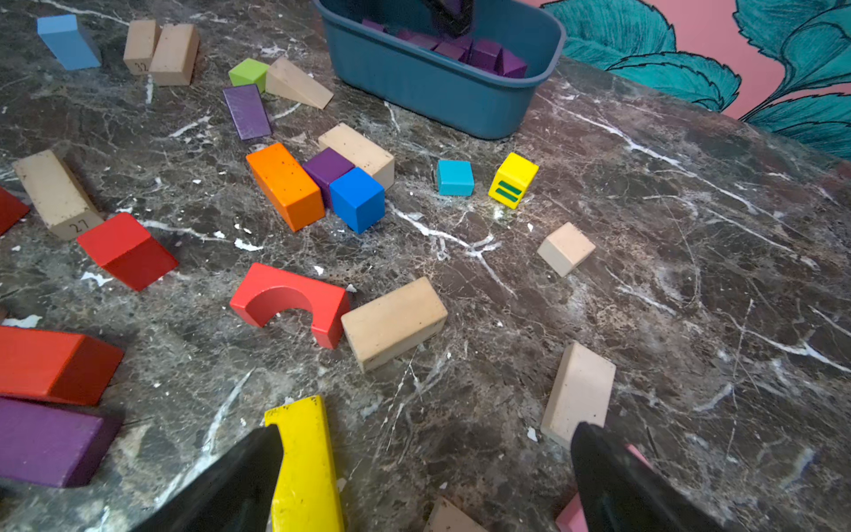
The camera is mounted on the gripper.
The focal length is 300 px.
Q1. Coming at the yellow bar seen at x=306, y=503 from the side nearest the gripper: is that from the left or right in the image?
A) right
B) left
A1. A

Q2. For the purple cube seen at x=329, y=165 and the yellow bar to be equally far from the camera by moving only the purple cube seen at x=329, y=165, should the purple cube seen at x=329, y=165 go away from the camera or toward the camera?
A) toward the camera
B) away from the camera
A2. A

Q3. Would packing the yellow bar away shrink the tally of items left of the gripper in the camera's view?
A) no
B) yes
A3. B

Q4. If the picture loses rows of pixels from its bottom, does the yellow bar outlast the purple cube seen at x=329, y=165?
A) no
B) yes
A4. A

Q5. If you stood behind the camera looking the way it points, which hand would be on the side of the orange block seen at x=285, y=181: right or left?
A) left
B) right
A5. A

